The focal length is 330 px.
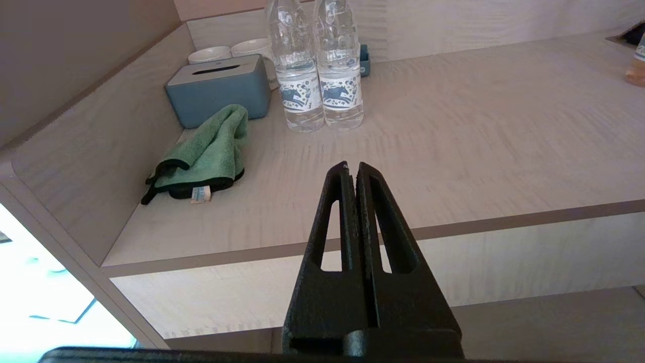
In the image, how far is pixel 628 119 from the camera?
455 mm

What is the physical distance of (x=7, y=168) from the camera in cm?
28.2

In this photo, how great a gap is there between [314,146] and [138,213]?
263mm

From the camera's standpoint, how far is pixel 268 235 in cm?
37.3

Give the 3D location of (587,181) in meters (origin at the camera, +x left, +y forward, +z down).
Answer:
(-0.302, 0.371, -0.005)

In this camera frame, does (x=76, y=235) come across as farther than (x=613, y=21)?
No

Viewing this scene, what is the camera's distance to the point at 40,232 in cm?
32.1

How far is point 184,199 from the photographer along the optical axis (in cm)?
45.2

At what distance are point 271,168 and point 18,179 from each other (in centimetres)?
27.3

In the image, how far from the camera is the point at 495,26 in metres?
0.717

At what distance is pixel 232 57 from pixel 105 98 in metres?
0.318

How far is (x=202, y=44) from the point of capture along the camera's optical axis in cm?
70.5

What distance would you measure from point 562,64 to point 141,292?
0.802 metres

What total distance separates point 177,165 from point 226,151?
6.7 cm

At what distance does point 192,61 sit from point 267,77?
15.3cm

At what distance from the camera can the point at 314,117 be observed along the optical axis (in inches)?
20.82

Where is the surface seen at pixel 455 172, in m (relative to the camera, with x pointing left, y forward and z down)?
(-0.168, 0.415, -0.018)

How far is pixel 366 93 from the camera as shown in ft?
2.078

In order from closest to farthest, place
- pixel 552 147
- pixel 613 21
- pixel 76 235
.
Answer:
1. pixel 76 235
2. pixel 552 147
3. pixel 613 21

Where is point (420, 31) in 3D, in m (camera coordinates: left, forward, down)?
(-0.213, 0.715, -0.339)

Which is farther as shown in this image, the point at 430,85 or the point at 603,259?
the point at 430,85

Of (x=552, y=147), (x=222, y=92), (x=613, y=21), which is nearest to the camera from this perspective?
(x=552, y=147)

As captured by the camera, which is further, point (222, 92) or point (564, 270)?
point (222, 92)
